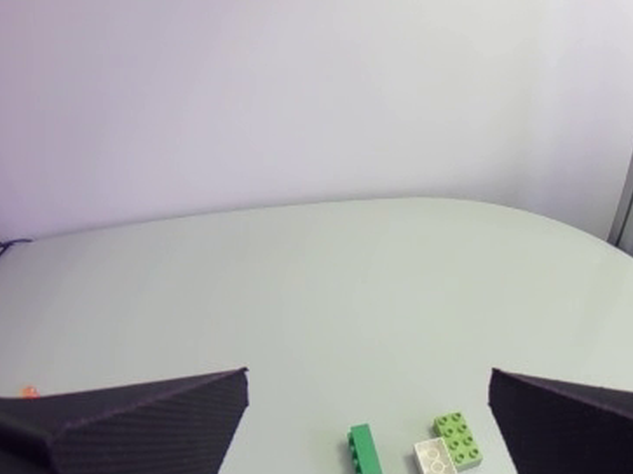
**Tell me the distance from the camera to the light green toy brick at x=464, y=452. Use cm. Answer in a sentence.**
It's about 36.7 cm away.

